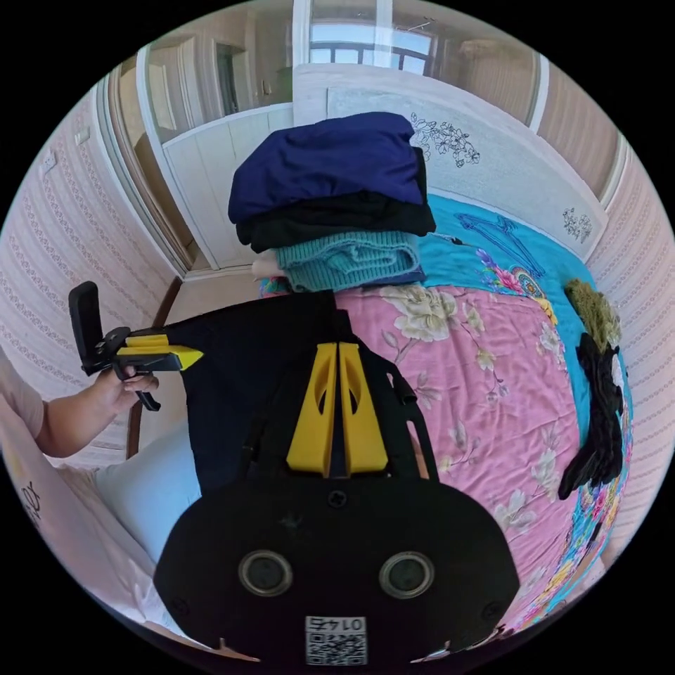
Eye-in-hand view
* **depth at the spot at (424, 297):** 411 mm
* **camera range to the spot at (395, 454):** 60 mm
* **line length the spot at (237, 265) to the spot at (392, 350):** 1328 mm
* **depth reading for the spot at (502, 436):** 271 mm
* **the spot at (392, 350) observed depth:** 349 mm
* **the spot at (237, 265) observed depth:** 1229 mm
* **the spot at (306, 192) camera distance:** 239 mm
